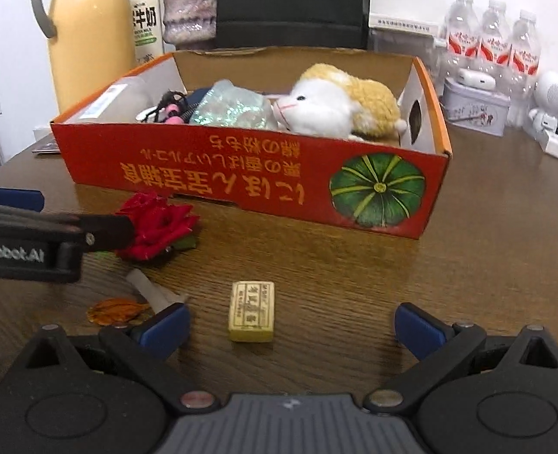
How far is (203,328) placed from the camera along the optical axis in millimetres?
158

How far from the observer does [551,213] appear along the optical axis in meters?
0.240

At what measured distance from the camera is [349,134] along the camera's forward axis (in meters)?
0.237

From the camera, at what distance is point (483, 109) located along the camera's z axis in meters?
0.389

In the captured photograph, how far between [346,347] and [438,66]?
1.434 feet

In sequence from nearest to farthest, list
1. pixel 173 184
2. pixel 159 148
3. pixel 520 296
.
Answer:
1. pixel 520 296
2. pixel 159 148
3. pixel 173 184

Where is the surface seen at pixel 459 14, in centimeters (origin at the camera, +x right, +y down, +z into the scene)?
(30.4, -36.6, 39.7)

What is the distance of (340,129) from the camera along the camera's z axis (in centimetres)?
22.7

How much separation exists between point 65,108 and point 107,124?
0.266m

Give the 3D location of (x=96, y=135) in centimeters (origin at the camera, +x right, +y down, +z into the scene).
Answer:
(-14.8, -7.3, 22.3)

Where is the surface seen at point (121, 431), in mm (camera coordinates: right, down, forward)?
(-28, 35, 43)

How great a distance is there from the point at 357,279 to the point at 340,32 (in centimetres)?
40.6

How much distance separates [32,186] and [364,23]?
19.50 inches

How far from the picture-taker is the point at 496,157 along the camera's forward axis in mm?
337

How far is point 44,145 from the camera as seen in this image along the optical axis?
0.375 m

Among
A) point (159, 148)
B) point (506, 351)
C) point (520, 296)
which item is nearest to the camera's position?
point (506, 351)

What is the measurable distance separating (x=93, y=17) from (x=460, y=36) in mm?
556

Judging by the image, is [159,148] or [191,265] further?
[159,148]

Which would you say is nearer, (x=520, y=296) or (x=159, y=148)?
(x=520, y=296)

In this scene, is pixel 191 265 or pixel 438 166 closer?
pixel 438 166

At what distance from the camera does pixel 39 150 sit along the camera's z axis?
356 mm

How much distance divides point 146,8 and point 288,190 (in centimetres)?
50.9

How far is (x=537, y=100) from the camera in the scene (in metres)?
0.405
